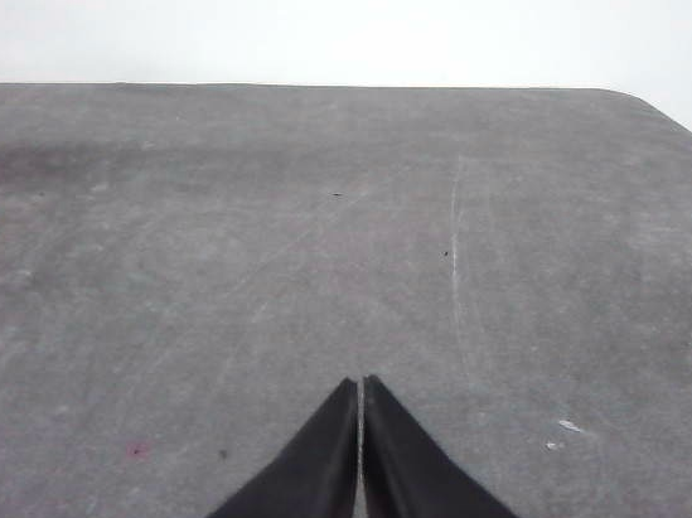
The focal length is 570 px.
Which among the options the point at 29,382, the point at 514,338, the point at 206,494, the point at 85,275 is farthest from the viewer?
the point at 85,275

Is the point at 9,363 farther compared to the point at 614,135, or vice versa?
the point at 614,135

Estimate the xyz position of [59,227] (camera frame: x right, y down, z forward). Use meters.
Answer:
(-0.197, -0.022, 0.400)

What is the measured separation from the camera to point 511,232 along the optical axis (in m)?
0.408

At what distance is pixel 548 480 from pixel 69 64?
2.187ft

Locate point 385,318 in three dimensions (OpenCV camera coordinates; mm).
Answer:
(22, 34, 324)

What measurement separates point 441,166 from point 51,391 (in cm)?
34.7

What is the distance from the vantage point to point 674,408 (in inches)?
10.70

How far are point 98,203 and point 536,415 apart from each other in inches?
13.28

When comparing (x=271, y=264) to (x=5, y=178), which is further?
(x=5, y=178)

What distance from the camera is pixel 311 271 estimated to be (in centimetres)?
36.1

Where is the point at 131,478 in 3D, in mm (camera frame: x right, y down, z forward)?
(-88, 90, 236)

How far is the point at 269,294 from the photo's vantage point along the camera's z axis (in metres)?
0.341

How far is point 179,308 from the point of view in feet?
1.076

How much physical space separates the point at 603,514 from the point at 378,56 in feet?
1.842

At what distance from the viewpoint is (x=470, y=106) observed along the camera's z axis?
63.6cm

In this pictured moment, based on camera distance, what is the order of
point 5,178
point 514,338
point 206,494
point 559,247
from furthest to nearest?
1. point 5,178
2. point 559,247
3. point 514,338
4. point 206,494

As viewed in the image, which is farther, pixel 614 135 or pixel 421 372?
pixel 614 135

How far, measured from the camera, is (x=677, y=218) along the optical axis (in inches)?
16.92

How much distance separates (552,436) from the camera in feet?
0.842

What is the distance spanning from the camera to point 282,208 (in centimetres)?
43.0

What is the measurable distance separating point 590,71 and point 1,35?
67.9 cm

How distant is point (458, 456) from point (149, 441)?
0.135 m
